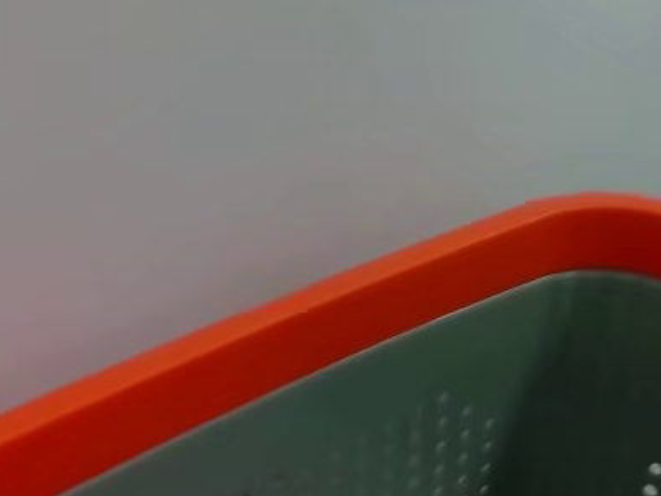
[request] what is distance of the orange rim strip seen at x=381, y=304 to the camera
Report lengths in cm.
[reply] 28.1 centimeters
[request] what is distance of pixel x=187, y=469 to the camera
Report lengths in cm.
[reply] 26.2 centimeters
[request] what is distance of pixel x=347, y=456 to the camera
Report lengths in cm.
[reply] 29.9 centimeters
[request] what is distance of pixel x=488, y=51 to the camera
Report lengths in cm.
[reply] 32.3 centimeters
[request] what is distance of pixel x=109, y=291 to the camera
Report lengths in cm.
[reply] 26.9 centimeters
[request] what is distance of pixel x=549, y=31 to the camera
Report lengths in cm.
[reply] 33.8 centimeters
